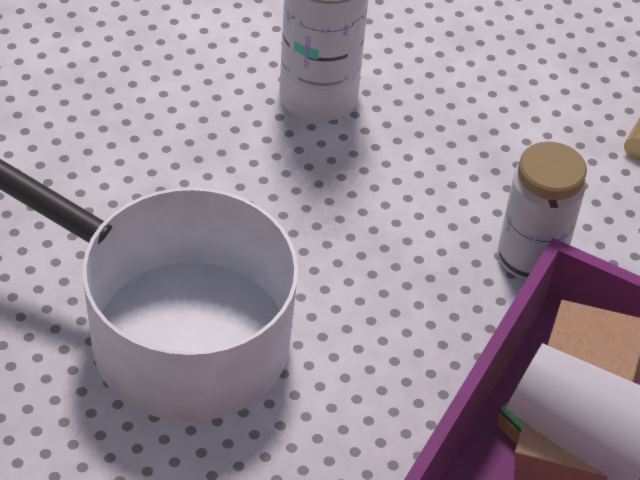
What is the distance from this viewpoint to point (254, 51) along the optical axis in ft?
5.16

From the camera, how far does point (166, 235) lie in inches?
53.51

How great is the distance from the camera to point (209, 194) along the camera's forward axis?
1.33 m

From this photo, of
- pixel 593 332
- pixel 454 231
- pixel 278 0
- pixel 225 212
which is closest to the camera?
pixel 593 332

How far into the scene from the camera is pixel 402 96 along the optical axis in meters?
1.54

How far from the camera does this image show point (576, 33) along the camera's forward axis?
1.61 meters

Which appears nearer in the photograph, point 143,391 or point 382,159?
point 143,391

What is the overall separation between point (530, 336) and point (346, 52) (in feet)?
1.02

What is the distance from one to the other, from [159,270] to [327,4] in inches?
10.80

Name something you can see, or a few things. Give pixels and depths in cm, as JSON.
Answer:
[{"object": "pot", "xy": [180, 295], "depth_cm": 136.8}]

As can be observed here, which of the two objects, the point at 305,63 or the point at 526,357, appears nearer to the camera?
the point at 526,357

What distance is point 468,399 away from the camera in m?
1.23

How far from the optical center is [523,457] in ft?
3.92

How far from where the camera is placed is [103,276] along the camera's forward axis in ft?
4.36

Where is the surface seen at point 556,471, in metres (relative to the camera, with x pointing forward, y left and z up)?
(1.195, -0.176, -0.172)

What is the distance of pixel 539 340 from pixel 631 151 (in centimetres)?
24.4

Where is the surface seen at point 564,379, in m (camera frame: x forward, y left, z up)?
(1.176, -0.179, -0.102)

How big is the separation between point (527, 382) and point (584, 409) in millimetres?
46
